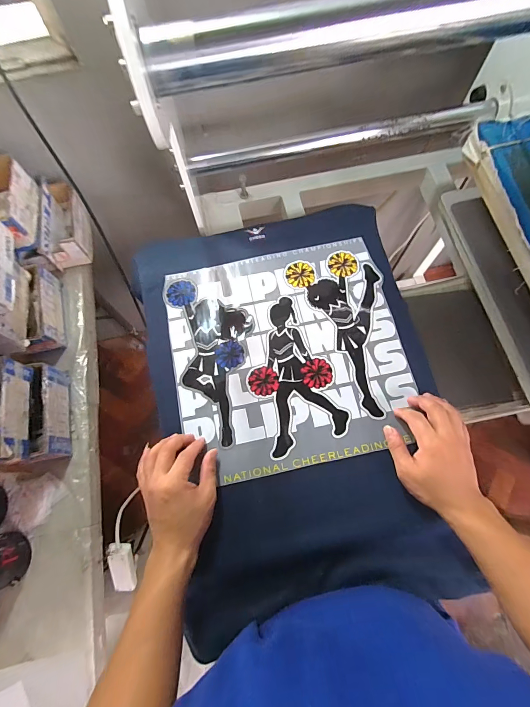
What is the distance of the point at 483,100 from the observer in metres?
0.632

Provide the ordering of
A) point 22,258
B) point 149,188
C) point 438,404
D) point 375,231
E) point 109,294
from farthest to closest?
1. point 109,294
2. point 149,188
3. point 22,258
4. point 375,231
5. point 438,404

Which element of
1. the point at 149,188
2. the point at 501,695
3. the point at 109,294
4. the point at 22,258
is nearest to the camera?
the point at 501,695

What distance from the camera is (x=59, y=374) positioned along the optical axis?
0.616 metres

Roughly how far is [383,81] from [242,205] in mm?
388

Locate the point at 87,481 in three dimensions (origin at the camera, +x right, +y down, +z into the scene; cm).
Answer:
(-31.4, 22.6, 60.5)

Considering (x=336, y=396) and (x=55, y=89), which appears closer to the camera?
(x=336, y=396)

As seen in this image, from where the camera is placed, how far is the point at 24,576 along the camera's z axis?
55.9 cm

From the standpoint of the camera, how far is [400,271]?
132.4 centimetres

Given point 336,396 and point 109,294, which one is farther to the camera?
point 109,294

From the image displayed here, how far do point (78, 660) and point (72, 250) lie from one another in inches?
27.13

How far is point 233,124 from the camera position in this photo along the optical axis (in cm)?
76.9

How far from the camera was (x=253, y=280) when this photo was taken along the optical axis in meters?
0.562

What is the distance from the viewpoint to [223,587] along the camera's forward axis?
421 mm

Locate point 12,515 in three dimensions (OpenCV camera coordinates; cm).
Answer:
(-43.2, 27.8, 58.5)

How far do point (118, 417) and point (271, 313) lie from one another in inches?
43.33

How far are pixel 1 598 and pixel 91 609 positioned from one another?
0.508 ft

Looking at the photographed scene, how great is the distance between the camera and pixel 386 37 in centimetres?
58.3

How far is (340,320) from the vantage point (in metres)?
0.536

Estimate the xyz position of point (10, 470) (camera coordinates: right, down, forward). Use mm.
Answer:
(-433, 198, 581)

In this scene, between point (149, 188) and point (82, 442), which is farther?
point (149, 188)

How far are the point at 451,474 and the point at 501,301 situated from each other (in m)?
0.319

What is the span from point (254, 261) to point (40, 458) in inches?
18.74
